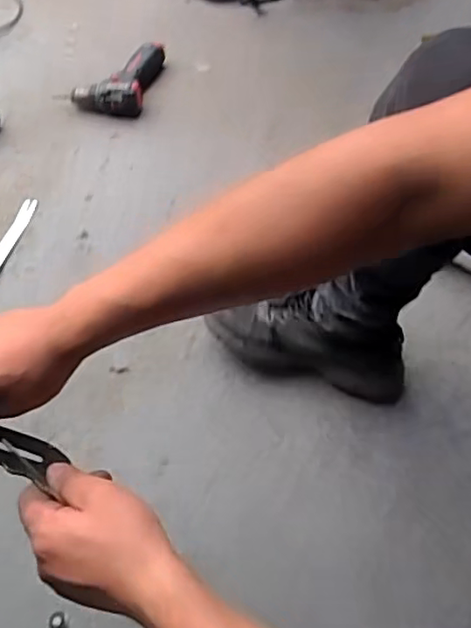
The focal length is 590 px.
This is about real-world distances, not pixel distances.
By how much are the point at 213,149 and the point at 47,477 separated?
76.7 cm

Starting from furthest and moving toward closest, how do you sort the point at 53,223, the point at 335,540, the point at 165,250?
the point at 53,223, the point at 335,540, the point at 165,250

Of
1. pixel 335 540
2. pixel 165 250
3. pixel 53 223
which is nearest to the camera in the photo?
pixel 165 250

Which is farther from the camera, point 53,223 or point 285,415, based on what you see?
point 53,223

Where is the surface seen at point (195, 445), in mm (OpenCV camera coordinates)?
(-54, 160, 765)

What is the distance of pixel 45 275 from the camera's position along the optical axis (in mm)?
881

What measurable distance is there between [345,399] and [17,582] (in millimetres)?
440

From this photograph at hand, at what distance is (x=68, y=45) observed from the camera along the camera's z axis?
1.21 metres

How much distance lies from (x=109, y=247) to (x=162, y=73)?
454 millimetres

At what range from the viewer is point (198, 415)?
2.561ft

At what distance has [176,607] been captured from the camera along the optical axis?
35.9cm

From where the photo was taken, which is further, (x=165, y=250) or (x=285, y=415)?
(x=285, y=415)

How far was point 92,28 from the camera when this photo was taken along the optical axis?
1219 mm

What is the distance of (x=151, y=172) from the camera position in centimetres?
100.8

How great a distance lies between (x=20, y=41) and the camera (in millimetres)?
1221

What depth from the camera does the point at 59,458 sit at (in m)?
0.44

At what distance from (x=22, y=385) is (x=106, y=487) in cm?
8.7

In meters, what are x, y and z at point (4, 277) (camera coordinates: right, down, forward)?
(-0.360, -0.058, 0.881)

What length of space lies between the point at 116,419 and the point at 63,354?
0.39 metres

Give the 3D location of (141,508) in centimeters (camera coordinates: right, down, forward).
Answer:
(-6.2, 12.2, 39.5)

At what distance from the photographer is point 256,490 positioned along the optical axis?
2.426 feet

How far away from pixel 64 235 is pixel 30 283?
0.324ft
